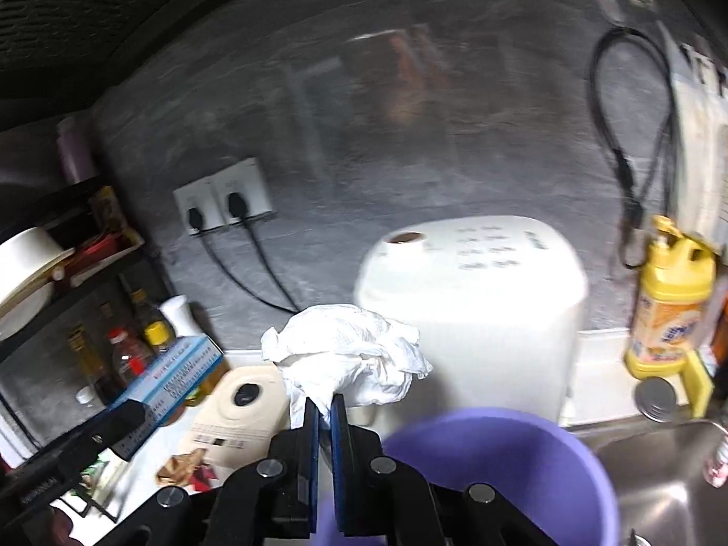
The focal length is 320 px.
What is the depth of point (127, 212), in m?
0.55
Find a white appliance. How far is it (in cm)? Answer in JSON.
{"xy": [471, 307], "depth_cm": 19.5}
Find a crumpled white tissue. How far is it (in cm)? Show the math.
Location: (351, 350)
Opposite edges: (332, 304), (358, 407)
Apparent size = sqrt((358 - 332)^2 + (407 - 304)^2) = 106 px
Real size ≈ 4.5 cm
Distance from the camera = focal length * real size / apparent size = 320 * 4.5 / 106 = 13.6 cm
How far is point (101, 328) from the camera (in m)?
0.55
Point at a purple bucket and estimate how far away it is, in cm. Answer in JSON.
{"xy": [503, 465], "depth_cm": 21.4}
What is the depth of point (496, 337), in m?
0.20
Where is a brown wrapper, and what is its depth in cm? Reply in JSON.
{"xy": [186, 468], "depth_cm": 42.9}
